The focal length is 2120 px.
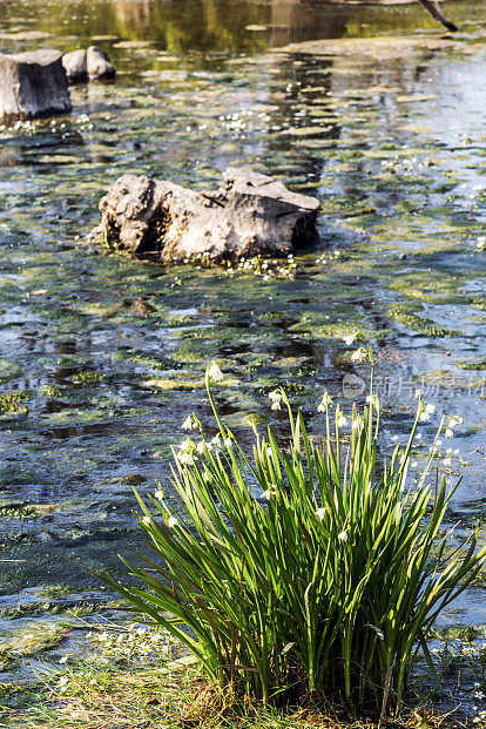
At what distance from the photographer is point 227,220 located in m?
18.1

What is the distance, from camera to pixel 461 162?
2315 centimetres

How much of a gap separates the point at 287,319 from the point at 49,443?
380 cm

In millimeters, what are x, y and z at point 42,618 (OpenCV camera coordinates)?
(-836, 1059, 8823)

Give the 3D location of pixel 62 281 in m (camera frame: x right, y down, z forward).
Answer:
(-1.49, -0.69, 17.54)

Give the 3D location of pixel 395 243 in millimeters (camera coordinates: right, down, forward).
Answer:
(1326, -1055, 18500)

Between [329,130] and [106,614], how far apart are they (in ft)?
58.5

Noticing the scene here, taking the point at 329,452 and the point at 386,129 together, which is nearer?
the point at 329,452

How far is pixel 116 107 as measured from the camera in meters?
29.6

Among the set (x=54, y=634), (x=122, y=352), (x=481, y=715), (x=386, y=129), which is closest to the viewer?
(x=481, y=715)

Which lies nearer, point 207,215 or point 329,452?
point 329,452

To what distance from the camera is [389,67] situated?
109ft

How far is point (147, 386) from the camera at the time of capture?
13.6m

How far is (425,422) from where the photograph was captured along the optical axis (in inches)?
490

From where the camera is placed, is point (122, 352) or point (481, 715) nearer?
point (481, 715)

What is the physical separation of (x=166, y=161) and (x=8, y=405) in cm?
1074

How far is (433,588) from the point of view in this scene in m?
6.88

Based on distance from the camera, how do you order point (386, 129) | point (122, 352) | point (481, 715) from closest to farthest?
point (481, 715), point (122, 352), point (386, 129)

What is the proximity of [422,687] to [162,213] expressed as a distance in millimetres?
11963

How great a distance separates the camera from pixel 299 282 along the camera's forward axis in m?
17.0

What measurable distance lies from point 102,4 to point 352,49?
13052 mm

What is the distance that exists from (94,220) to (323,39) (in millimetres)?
18630

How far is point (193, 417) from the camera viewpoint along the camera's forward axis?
6.56 m
